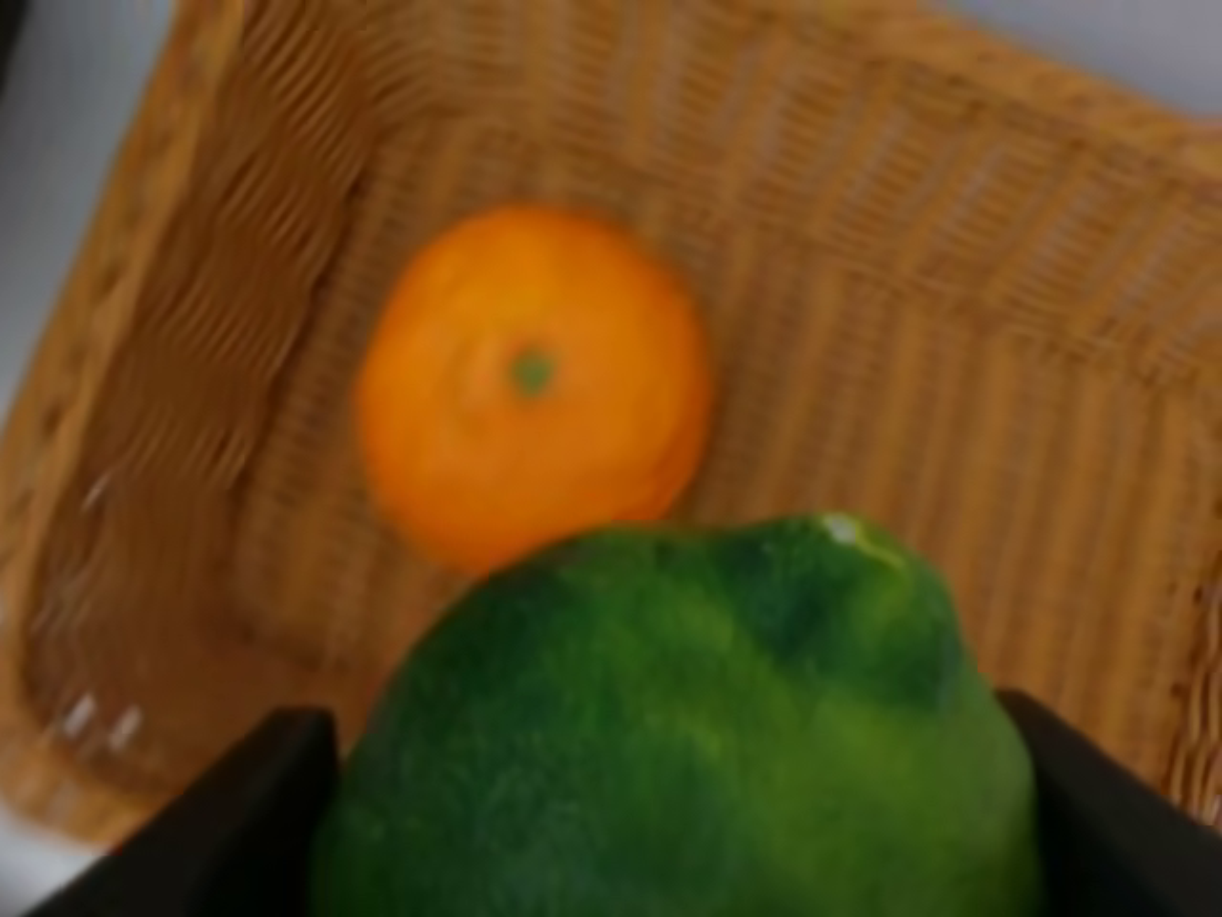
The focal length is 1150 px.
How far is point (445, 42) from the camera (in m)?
0.255
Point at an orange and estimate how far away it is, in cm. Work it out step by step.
Position in the image: (537, 381)
Opposite edges: (360, 430), (699, 325)
Apparent size = sqrt((699 - 360)^2 + (430 - 325)^2) = 355 px
Physical size ≈ 7.2 cm
Depth = focal length * physical size / apparent size = 1150 * 7.2 / 355 = 23.3 cm
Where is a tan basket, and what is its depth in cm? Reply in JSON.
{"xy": [948, 247], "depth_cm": 26.9}
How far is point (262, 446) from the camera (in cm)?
25.6
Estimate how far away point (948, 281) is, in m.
0.279
